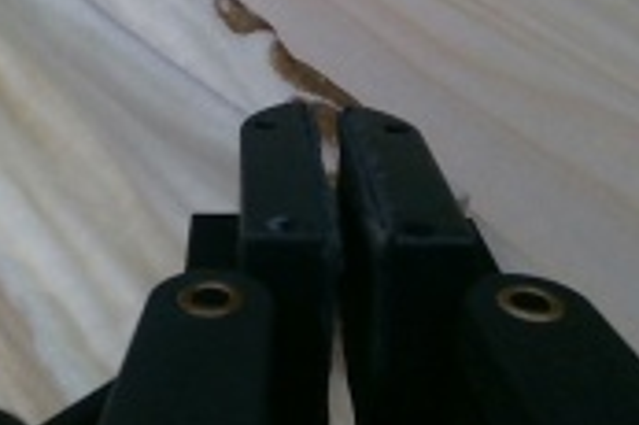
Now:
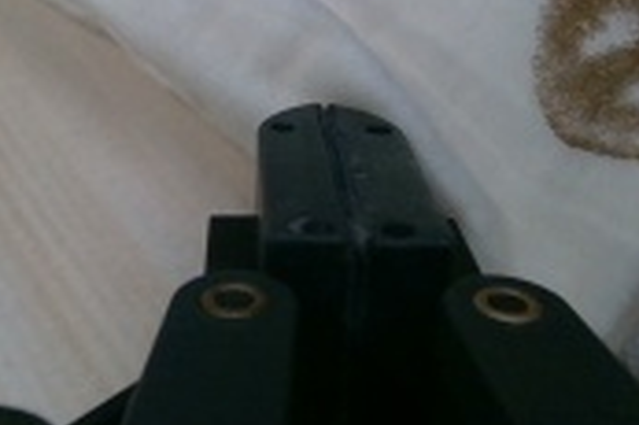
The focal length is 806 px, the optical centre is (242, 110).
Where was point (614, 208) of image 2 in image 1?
hidden
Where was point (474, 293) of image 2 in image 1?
on the gripper
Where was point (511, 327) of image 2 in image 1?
on the gripper
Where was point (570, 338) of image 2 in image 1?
on the gripper
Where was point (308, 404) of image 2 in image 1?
on the gripper
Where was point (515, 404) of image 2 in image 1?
on the gripper
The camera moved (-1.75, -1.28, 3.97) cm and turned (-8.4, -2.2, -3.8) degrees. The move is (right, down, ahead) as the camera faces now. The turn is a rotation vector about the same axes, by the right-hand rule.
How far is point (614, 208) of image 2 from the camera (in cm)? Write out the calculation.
Match in image 1: hidden, so can't triangulate
Depth by eye: about 9.0 cm
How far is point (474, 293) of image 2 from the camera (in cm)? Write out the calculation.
Match in image 1: it moves with the camera, so can't triangulate
Depth by eye: about 7.1 cm
